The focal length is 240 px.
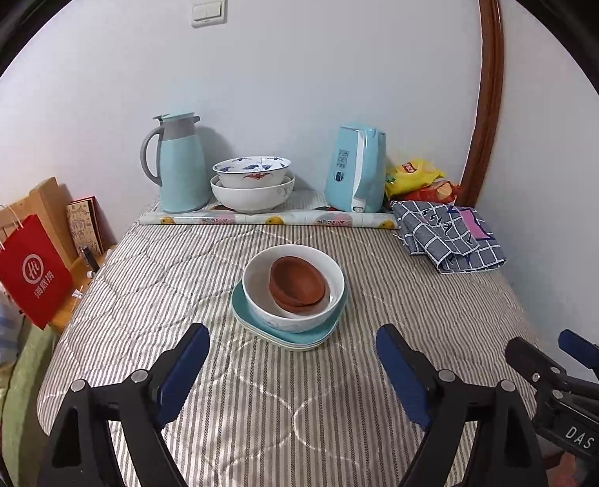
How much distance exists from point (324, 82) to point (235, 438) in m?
0.706

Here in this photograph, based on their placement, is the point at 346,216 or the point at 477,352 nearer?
the point at 477,352

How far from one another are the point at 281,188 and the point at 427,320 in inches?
14.53

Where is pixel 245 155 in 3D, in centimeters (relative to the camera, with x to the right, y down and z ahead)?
(-14.3, -23.7, 60.7)

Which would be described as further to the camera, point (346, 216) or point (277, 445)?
point (346, 216)

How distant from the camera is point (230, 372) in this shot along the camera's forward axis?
248 mm

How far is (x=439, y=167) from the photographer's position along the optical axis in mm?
648

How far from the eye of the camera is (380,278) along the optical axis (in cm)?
39.8

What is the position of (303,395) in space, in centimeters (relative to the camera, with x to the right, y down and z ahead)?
(0.5, 17.1, 23.4)

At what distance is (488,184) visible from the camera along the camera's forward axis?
0.582m

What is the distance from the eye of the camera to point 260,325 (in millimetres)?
268

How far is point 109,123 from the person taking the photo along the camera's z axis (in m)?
0.483

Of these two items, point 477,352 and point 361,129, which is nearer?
point 477,352

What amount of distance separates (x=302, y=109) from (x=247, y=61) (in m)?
0.194

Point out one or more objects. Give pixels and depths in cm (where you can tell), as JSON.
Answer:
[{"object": "folded checked cloth", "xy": [450, 236], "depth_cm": 46.0}, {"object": "white bowl", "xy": [296, 316]}, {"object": "light blue kettle", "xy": [355, 169], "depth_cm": 49.4}, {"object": "red paper bag", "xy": [31, 269]}, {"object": "light blue thermal jug", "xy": [179, 162], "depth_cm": 47.3}, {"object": "striped quilted table cover", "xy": [187, 287], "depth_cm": 35.6}]

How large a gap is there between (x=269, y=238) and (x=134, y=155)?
0.507 metres

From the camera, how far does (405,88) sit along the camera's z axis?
514 millimetres

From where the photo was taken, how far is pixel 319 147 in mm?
610
